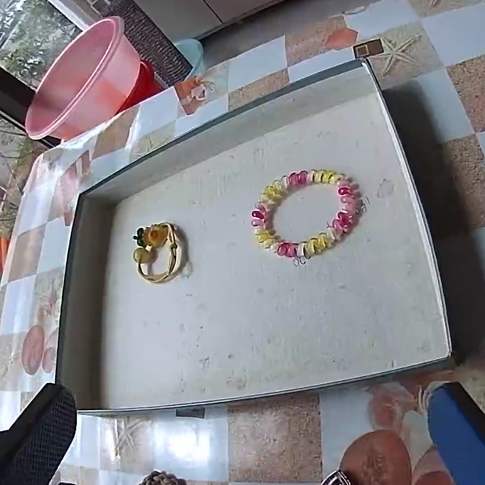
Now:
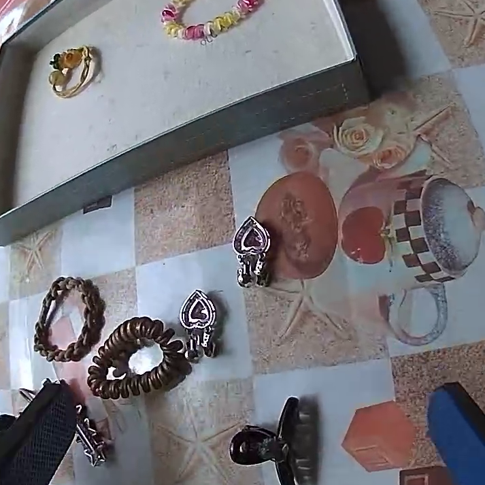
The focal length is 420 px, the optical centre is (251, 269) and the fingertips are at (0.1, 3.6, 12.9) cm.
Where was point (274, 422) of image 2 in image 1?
out of view
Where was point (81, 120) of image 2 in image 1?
[171, 314]
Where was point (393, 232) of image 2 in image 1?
out of view
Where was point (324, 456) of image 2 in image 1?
out of view
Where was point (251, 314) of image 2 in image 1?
out of view
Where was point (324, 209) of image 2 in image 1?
[401, 468]
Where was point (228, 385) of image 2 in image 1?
out of view
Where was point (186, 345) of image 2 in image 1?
out of view
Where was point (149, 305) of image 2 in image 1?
out of view
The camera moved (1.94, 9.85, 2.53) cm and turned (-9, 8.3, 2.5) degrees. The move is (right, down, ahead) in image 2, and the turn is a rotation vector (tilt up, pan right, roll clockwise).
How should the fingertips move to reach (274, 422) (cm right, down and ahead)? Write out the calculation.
Match in image 1: out of view, so can't triangulate
Depth ≈ 18.4 cm
Right of the camera ≈ 1.0 cm
Down from the camera ≈ 7.1 cm
From the fingertips = (right, down, depth) − fingertips = (1.0, 7.1, 18.4) − (0.1, 3.6, 12.9) = (0.9, 3.5, 5.5) cm
Is that point where the fingertips would close? no
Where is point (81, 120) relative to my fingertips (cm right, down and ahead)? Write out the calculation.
Match in image 1: (171, 314)
Lens distortion: too large to triangulate
Depth ≈ 27.4 cm
Right of the camera ≈ -12.3 cm
Down from the camera ≈ -10.9 cm
From the fingertips = (right, down, depth) − fingertips = (-12.3, -10.9, 27.4) − (0.1, 3.6, 12.9) = (-12.4, -14.5, 14.5) cm
Is that point where the fingertips would close? no
